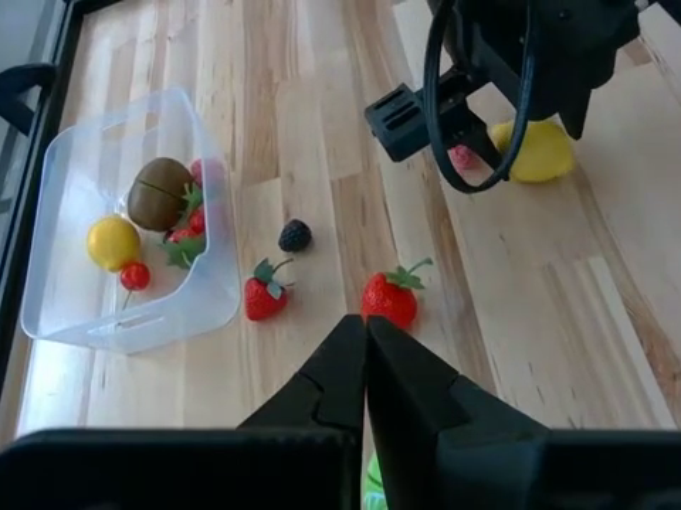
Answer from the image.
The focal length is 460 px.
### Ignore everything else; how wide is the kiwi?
approx. 5 cm

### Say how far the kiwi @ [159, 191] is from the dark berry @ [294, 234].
approx. 13 cm

